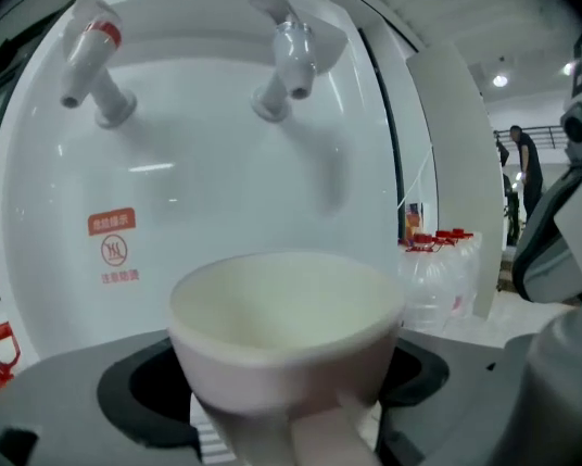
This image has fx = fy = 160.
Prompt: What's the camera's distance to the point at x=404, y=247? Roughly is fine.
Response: 48 cm

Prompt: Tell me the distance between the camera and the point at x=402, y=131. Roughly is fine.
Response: 100 cm

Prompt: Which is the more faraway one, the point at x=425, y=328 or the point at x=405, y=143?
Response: The point at x=405, y=143

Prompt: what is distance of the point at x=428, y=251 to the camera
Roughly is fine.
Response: 43 cm

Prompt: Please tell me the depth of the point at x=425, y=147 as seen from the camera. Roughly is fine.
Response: 87 cm

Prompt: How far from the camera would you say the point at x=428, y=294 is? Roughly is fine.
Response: 39 cm

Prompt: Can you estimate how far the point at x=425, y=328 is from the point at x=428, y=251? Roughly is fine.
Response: 25 cm

